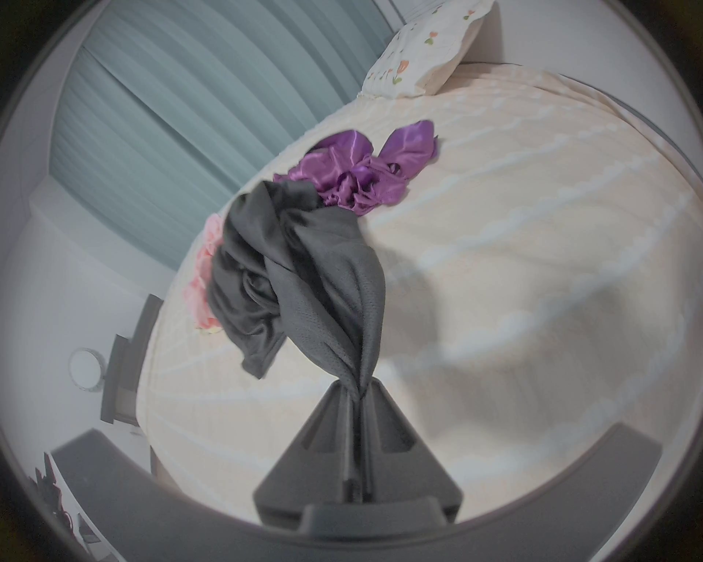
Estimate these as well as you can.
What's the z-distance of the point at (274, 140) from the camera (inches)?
43.5

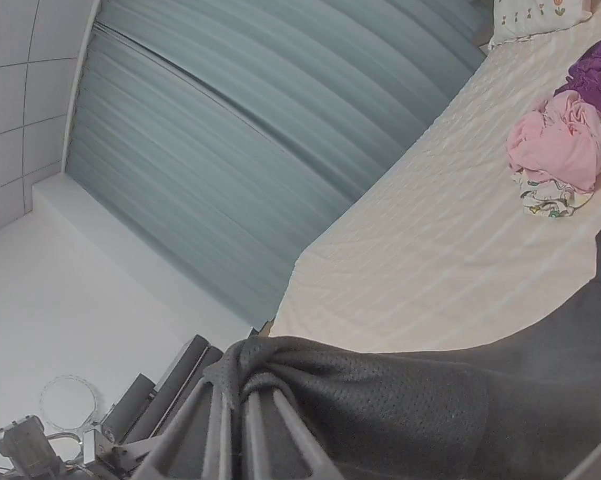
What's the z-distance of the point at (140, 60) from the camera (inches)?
63.4

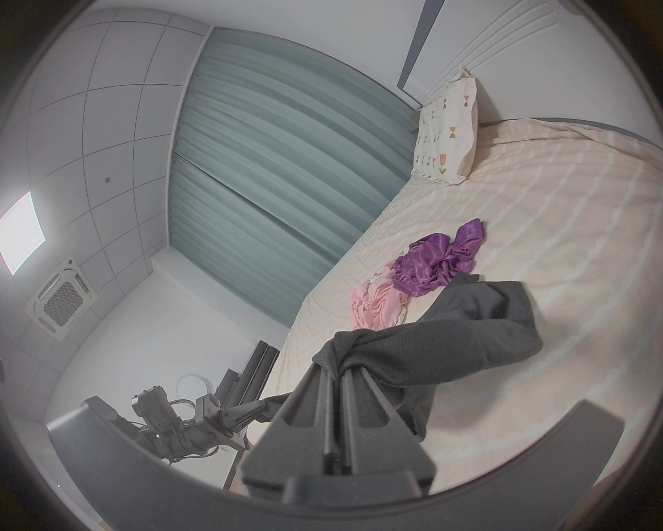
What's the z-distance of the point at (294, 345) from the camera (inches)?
48.4

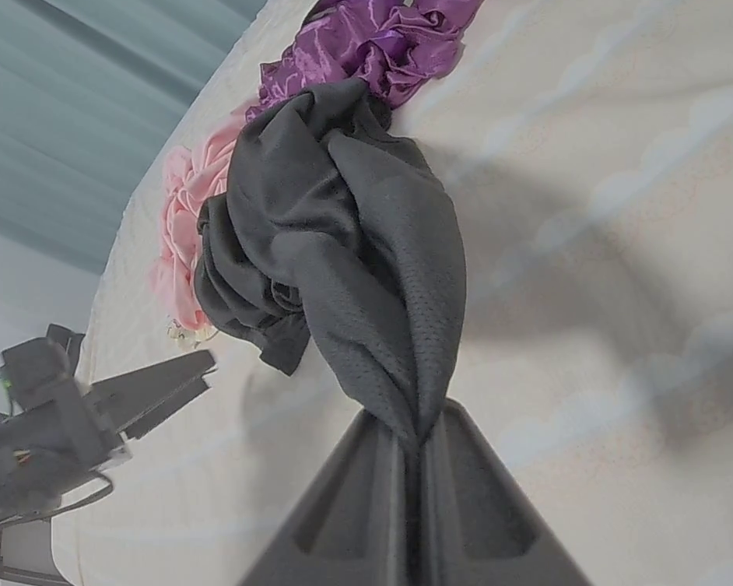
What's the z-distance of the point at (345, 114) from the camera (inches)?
10.6

